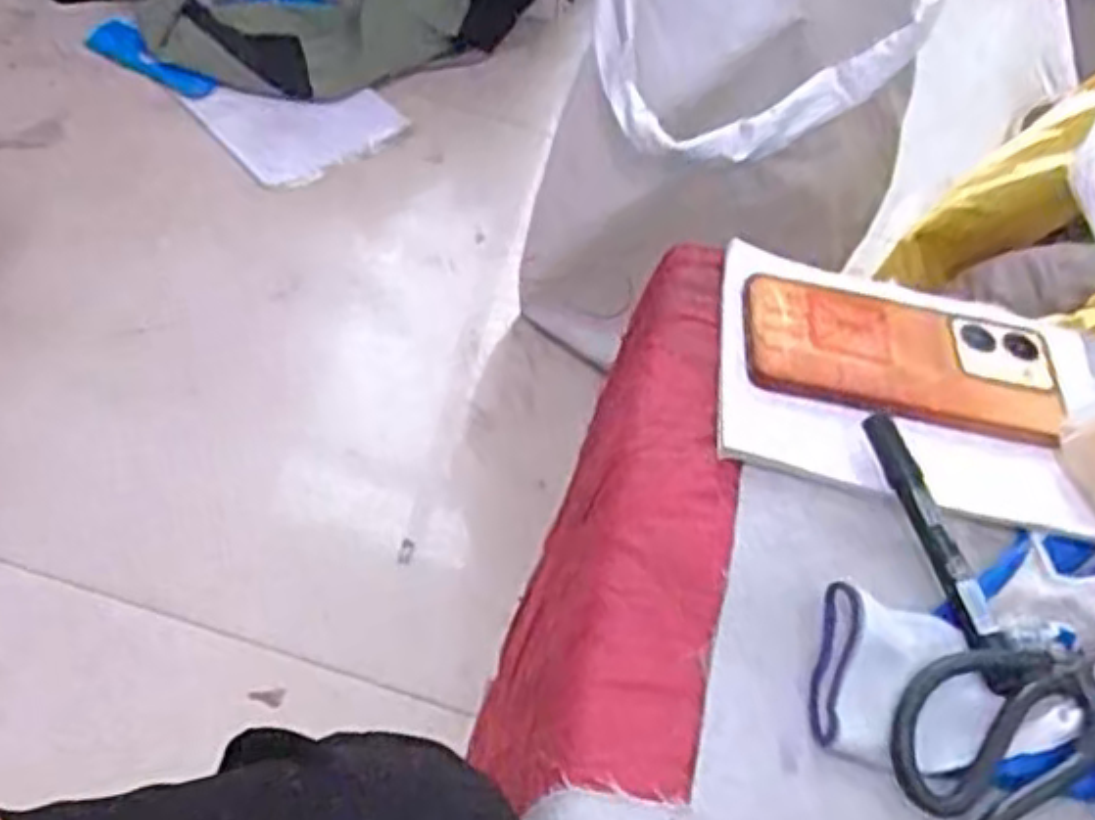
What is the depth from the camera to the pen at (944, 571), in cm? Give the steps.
Edge pixels: (869, 416), (1014, 694)
Real span parallel to the image plane ~ 14.3 cm
Apparent span = sqrt((1014 - 869)**2 + (694 - 416)**2) = 314 px
Focal length ~ 1120 px
Depth = focal length * real span / apparent span = 1120 * 14.3 / 314 = 51.0 cm
